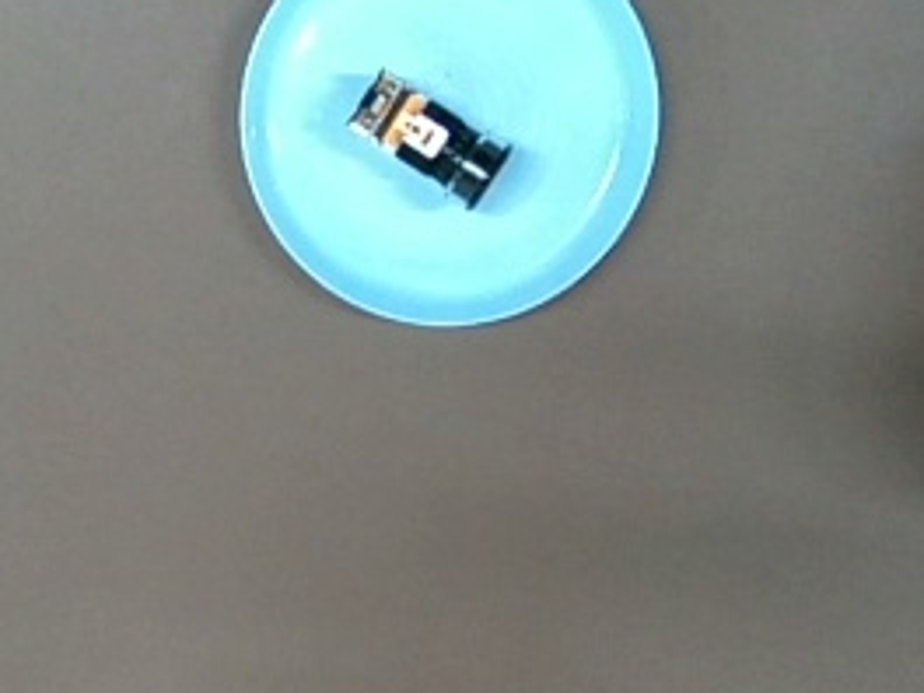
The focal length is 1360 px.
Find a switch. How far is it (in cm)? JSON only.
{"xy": [432, 134], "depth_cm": 58.8}
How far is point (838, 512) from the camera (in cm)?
64.8
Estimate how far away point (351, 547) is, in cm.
66.1
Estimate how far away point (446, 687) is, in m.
0.673
